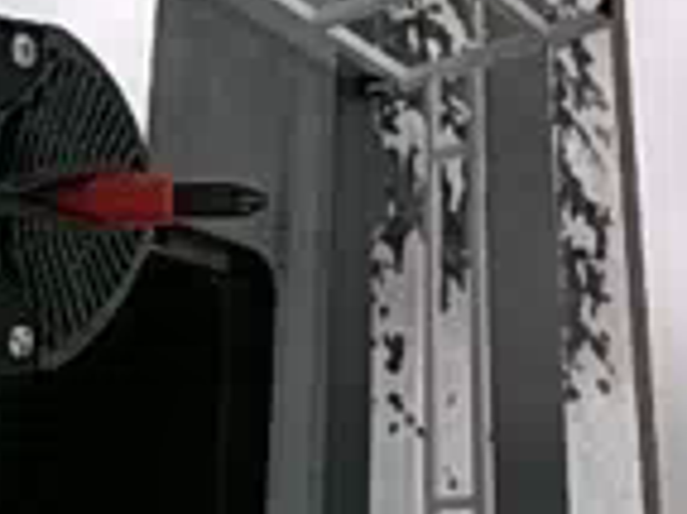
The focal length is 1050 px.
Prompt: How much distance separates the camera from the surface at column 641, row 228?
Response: 3.6 feet

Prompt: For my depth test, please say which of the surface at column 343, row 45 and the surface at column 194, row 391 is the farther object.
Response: the surface at column 343, row 45

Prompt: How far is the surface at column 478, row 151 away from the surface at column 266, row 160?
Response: 1.3 feet

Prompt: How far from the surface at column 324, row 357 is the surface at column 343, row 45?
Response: 1.8 feet

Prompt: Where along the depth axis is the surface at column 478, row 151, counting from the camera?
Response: 6.1 feet

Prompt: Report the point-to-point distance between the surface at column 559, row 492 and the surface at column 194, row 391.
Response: 6.8 feet

